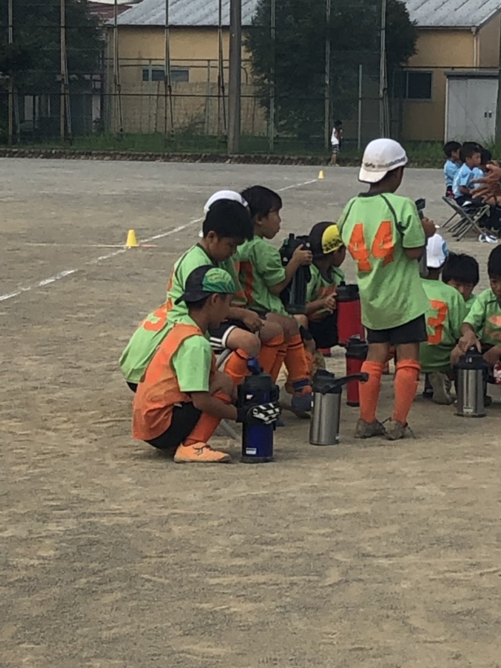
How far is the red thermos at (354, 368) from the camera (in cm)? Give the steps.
Edges: (357, 337), (352, 407)
True size across the view ≈ 36.3 cm
Size in the image = √((357 - 352)² + (407 - 337)²) = 70 px
Focal length ≈ 1640 px
Distance from the camera = focal length · true size / size in the image = 1640 · 36.3 / 70 = 850.5 cm
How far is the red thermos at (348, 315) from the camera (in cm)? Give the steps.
Edges: (341, 285), (345, 346)
True size across the view ≈ 33.0 cm
Size in the image = √((345 - 341)² + (346 - 285)²) = 61 px
Distance from the camera = focal length · true size / size in the image = 1640 · 33.0 / 61 = 887.2 cm
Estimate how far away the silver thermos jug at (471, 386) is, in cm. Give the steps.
Edges: (473, 346), (473, 418)
True size across the view ≈ 36.7 cm
Size in the image = 418 - 346 = 72 px
Distance from the camera = focal length · true size / size in the image = 1640 · 36.7 / 72 = 835.9 cm
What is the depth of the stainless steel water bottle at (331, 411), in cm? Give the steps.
Edges: (324, 370), (324, 446)
True size across the view ≈ 35.2 cm
Size in the image = 446 - 370 = 76 px
Distance from the camera = focal length · true size / size in the image = 1640 · 35.2 / 76 = 759.6 cm
